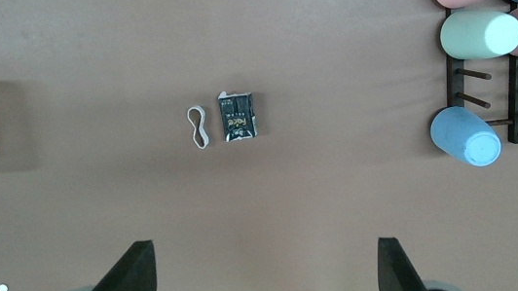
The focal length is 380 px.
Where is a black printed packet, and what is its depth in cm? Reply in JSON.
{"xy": [237, 106], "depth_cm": 60.3}
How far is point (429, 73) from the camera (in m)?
0.628
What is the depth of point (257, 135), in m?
0.648
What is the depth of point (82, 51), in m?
0.614
